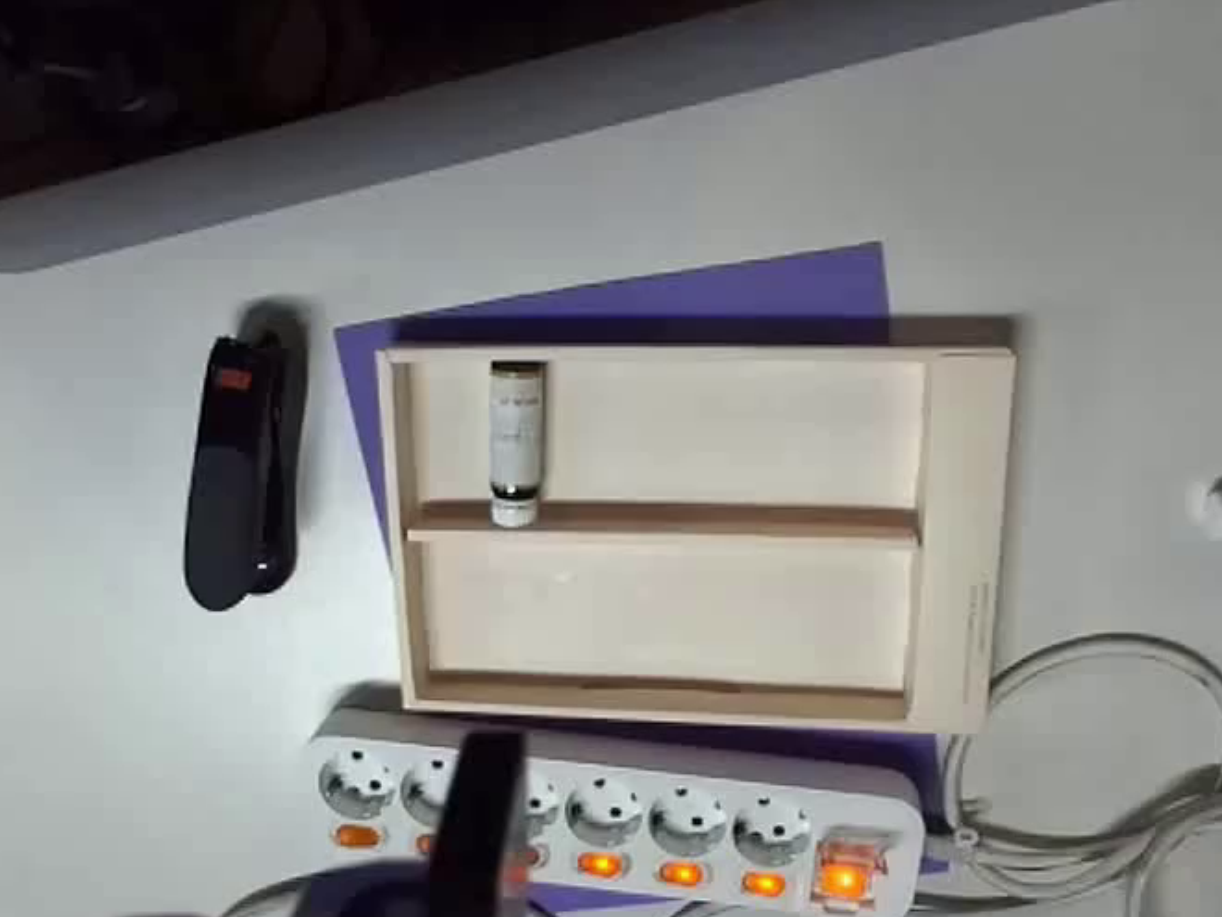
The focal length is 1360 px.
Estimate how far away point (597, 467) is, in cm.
64.8
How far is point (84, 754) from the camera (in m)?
0.730
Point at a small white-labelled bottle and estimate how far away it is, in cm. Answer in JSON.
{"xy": [517, 376], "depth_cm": 61.9}
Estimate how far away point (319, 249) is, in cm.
62.3
